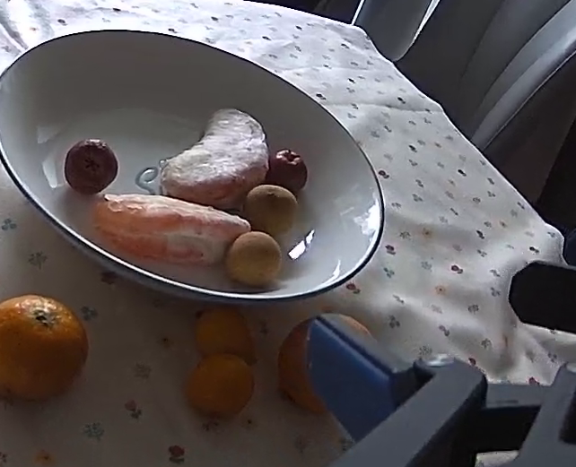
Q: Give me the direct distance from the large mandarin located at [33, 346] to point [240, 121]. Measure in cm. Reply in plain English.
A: approx 20.9 centimetres
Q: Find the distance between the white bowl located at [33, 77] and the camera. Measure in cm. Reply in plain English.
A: The white bowl located at [33, 77] sits about 32.2 centimetres away.
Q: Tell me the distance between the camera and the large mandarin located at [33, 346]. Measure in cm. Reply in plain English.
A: The depth is 21.8 centimetres.
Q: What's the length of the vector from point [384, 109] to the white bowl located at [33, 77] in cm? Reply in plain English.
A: Estimated: 29.4 centimetres.
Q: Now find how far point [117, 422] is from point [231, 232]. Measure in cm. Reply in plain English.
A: Straight line: 10.6 centimetres.
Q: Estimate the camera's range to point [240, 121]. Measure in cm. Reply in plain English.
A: Approximately 38.7 centimetres.
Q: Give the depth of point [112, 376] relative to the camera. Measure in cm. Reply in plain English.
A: Looks like 25.8 centimetres.
